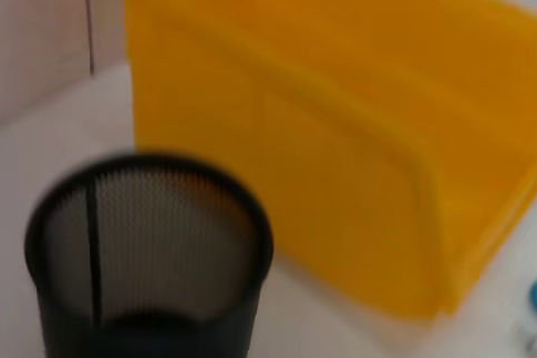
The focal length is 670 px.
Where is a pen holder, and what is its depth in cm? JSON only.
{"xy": [148, 248], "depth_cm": 28.9}
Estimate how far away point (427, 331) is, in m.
0.353
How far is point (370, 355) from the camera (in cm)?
33.7
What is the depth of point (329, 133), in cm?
29.1
